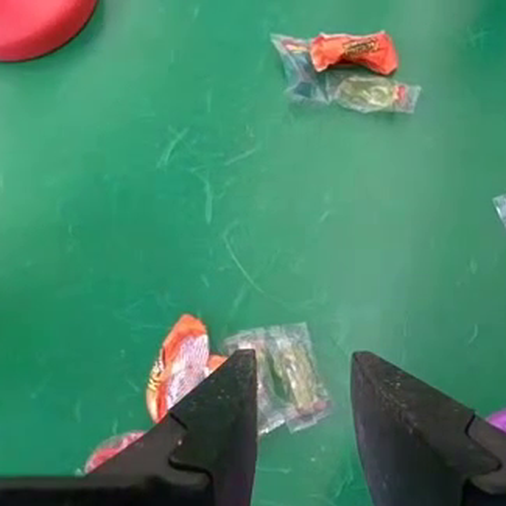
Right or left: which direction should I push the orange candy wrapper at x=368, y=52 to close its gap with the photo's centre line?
Left.
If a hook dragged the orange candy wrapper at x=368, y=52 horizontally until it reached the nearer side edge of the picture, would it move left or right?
Right.
